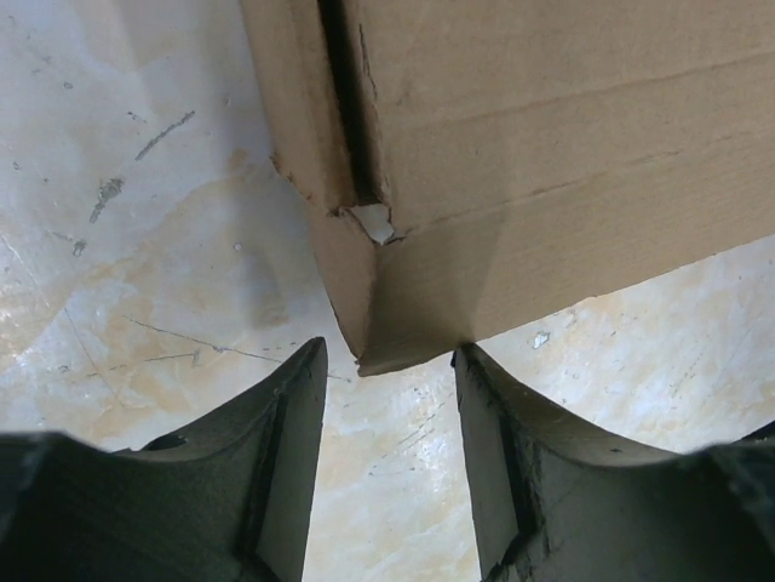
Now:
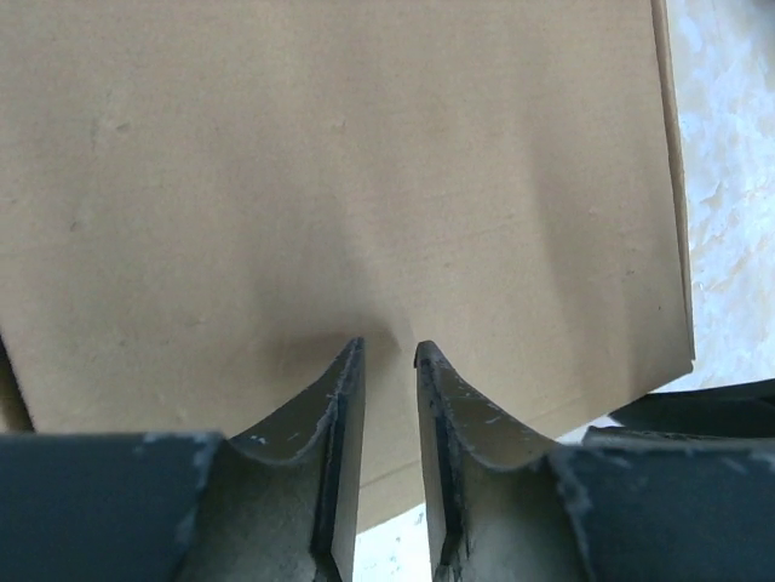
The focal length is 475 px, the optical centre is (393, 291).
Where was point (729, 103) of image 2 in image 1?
out of view
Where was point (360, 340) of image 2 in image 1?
moved
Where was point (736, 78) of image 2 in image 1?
out of view
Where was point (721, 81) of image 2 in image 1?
out of view
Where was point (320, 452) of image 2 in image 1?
on the gripper
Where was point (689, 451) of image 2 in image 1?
on the gripper
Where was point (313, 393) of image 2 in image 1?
on the gripper
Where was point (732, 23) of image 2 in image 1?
out of view
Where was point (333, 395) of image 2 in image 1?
on the gripper
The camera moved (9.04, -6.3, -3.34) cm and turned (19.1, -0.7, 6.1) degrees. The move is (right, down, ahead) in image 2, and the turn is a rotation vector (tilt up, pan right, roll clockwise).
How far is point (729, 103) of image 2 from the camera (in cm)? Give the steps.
Match in image 1: out of view, so can't triangulate
Estimated depth ≈ 32.2 cm
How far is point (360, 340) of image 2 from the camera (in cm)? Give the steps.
Match in image 1: it moved, so can't triangulate
Estimated depth ≈ 15.0 cm
